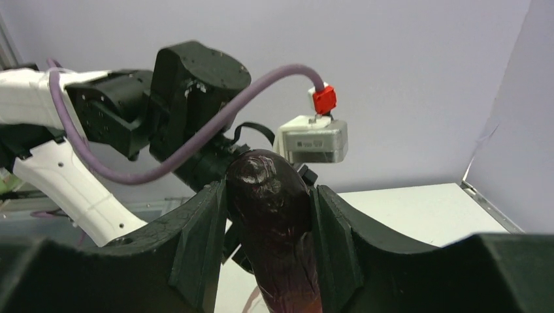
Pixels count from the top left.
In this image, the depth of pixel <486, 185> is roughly 735 mm.
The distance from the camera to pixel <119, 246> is 68 mm.
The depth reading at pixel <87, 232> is 403 mm.
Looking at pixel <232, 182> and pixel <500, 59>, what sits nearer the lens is pixel <232, 182>.
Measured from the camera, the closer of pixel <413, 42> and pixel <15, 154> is pixel <15, 154>.
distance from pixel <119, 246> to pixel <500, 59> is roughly 822 mm
